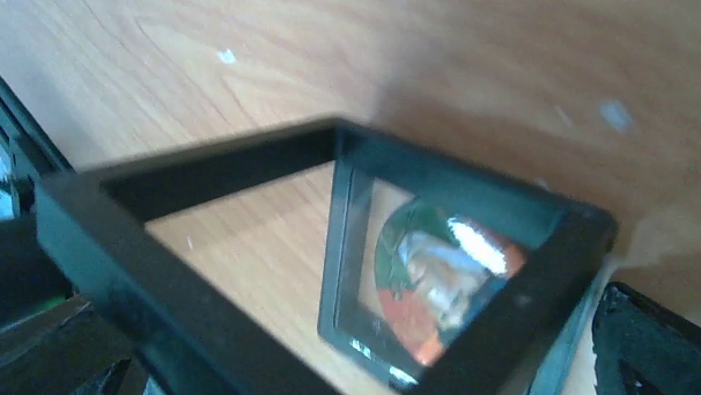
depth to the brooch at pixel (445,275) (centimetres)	11.6
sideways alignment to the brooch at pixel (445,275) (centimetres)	right by 1.8
